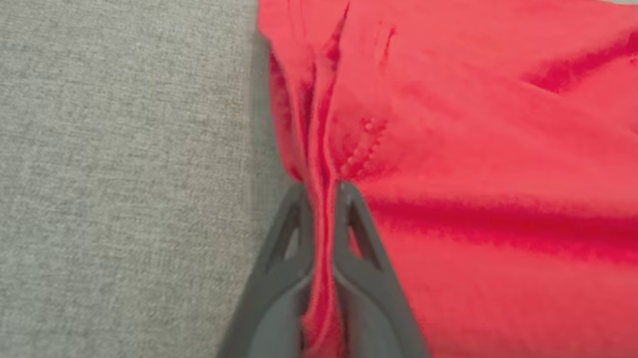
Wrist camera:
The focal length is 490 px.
pixel (488,291) camera distance: 126 mm
pixel (25,147) camera distance: 137 mm
pixel (588,116) camera distance: 177 mm
pixel (274,170) camera distance: 151 mm
pixel (616,5) camera distance: 253 mm
pixel (14,340) camera distance: 110 mm
